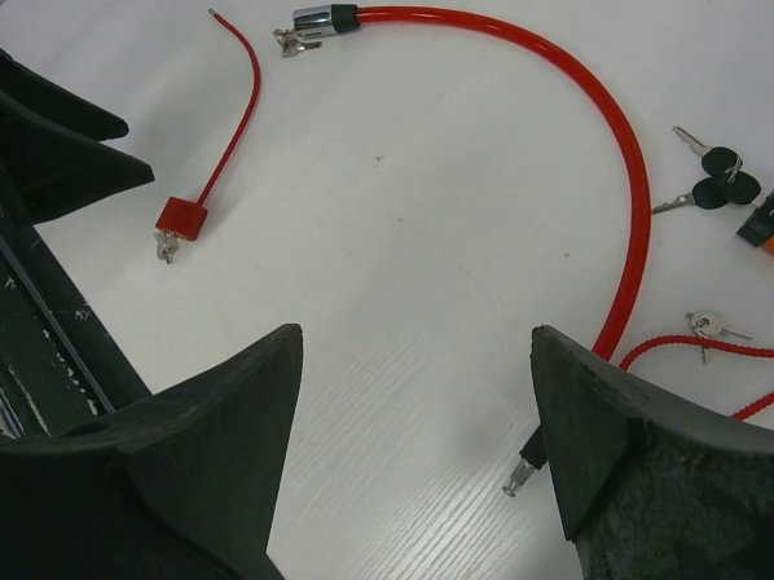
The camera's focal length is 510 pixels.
Q1. How much distance separates the camera from the key at pixel <708, 197>?
A1. around 13.5 inches

Q2. L/R offset to the key at pixel <708, 197> from the tips?
A2. right by 7.8 inches

